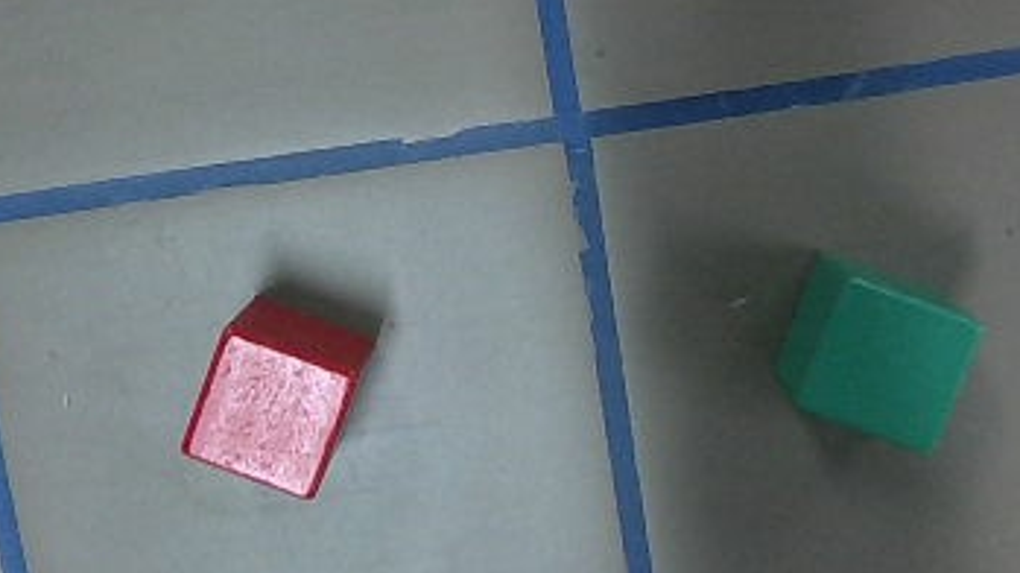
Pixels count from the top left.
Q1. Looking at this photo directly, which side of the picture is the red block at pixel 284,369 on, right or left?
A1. Left.

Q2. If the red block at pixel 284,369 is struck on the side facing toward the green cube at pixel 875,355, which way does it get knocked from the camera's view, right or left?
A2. Left.

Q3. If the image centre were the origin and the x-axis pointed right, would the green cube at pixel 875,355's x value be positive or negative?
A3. Positive.

